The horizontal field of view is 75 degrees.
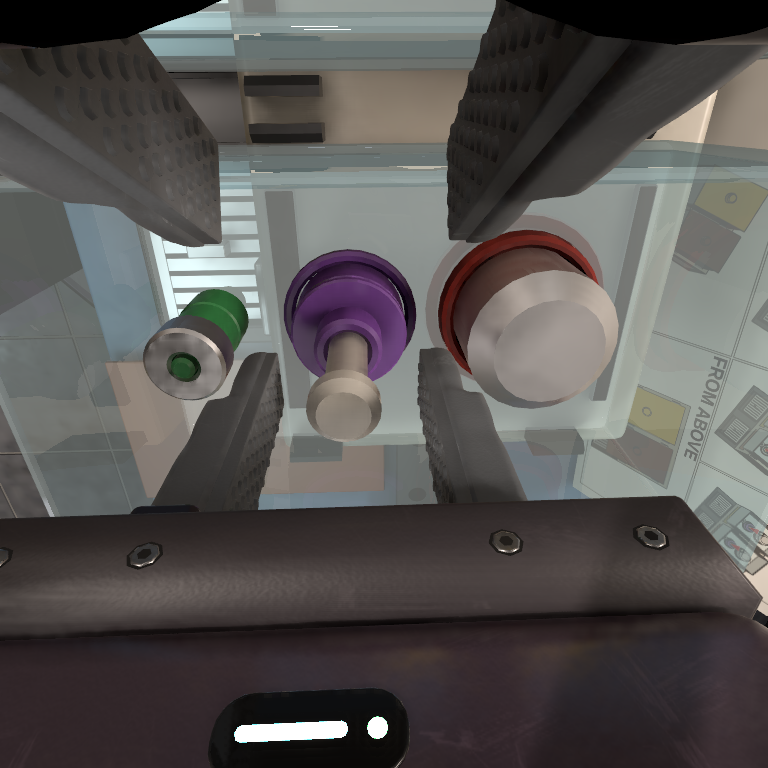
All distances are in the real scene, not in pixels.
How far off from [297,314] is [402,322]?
40mm

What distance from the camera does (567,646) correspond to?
56 millimetres

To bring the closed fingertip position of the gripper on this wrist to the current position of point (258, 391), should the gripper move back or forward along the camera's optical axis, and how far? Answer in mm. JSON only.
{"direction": "back", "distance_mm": 28}

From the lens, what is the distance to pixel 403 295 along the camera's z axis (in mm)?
205

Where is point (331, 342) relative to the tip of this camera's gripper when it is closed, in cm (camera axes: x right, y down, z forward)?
(-0.8, -1.3, 1.5)

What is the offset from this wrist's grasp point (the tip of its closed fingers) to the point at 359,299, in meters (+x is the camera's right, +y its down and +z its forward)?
(0.002, -0.029, 0.023)

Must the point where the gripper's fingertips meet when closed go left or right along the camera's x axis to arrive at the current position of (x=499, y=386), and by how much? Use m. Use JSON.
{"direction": "right", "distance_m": 0.054}

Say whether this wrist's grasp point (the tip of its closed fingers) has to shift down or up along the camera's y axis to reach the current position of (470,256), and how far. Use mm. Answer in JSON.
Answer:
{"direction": "up", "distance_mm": 49}

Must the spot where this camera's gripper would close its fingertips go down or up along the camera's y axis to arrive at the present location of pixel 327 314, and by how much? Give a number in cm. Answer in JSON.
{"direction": "up", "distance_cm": 2.4}

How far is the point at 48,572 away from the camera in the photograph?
6.7 cm

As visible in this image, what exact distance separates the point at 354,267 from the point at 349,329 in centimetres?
3.4

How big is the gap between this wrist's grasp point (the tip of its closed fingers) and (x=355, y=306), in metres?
0.036

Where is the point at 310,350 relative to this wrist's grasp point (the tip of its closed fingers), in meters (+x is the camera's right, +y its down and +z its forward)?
(-0.018, -0.011, 0.032)

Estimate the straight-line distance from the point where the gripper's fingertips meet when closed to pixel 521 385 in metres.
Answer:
0.065

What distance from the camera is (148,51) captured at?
0.219 feet

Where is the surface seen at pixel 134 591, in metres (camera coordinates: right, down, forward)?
(-0.032, 0.027, 0.064)

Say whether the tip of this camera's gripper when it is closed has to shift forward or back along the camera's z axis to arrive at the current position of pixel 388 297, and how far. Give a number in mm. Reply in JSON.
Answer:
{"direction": "forward", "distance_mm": 23}

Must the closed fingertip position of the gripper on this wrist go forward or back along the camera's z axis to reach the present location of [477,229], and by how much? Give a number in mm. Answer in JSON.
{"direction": "back", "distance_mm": 75}

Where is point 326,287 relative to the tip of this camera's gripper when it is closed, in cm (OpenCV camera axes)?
(-1.0, -3.3, 2.0)

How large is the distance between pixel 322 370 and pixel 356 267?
43 millimetres
